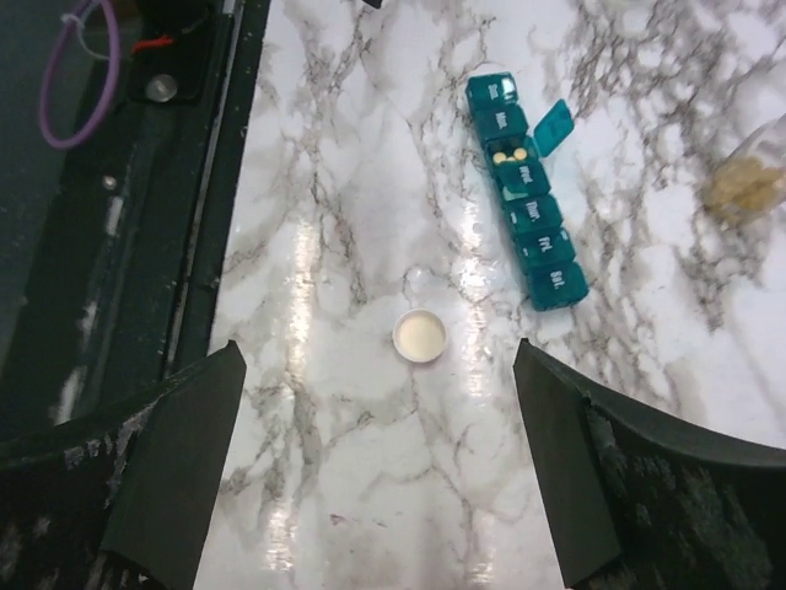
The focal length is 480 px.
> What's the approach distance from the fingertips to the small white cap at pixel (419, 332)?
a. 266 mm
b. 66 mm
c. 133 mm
c. 133 mm
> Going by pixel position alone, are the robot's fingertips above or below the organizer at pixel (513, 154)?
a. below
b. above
a. below
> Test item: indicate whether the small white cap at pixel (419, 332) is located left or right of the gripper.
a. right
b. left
a. right
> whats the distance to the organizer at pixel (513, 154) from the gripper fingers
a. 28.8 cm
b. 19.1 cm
a. 28.8 cm
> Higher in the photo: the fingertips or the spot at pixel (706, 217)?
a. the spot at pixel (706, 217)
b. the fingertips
a. the spot at pixel (706, 217)
